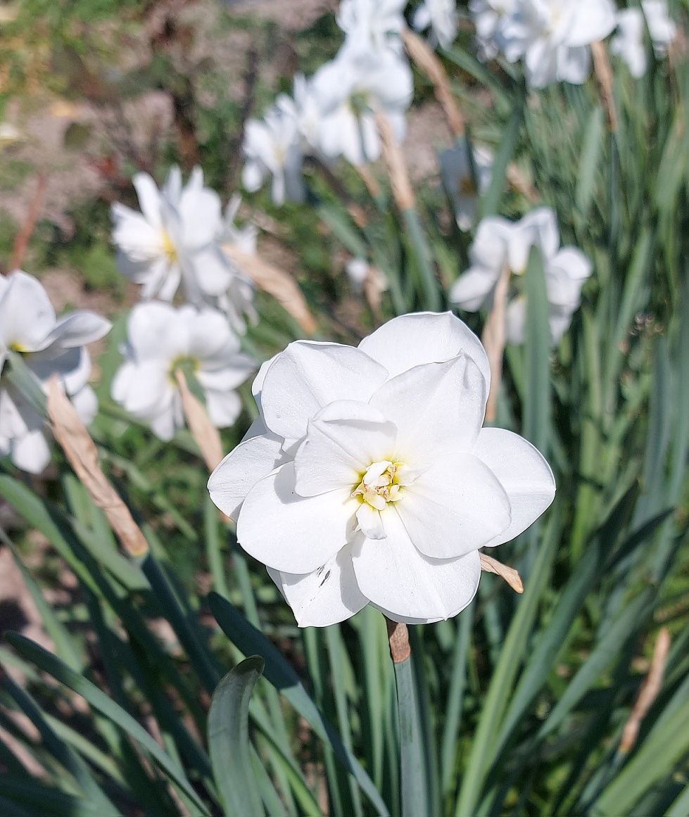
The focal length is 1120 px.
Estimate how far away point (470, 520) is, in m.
0.222
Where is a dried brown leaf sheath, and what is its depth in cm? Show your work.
Location: (91, 469)
Edge pixels: (49, 381), (139, 556)
Span in the image = √((139 − 49)² + (556 − 381)²) = 197 px
True span ≈ 5.0 cm
Distance from the camera = focal length × true span ÷ span in the image = 1120 × 5.0 ÷ 197 = 28.4 cm
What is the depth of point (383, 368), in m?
0.227
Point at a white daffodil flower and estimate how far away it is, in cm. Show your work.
Location: (380, 473)
Edge pixels: (257, 557), (488, 390)
Span in the image = √((488 − 257)² + (557 − 390)²) = 285 px
True span ≈ 5.8 cm
Distance from the camera = focal length × true span ÷ span in the image = 1120 × 5.8 ÷ 285 = 22.8 cm
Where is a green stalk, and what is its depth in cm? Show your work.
Location: (422, 260)
Edge pixels: (409, 207), (436, 311)
Span in the image = √((436 − 409)² + (311 − 207)²) = 107 px
True span ≈ 4.3 cm
Distance from the camera = focal length × true span ÷ span in the image = 1120 × 4.3 ÷ 107 = 45.0 cm
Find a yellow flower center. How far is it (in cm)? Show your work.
Location: (380, 485)
Edge pixels: (364, 502), (400, 462)
Span in the image = √((400 − 364)² + (502 − 462)²) = 54 px
True span ≈ 1.1 cm
Distance from the camera = focal length × true span ÷ span in the image = 1120 × 1.1 ÷ 54 = 22.8 cm
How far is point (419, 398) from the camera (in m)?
0.225
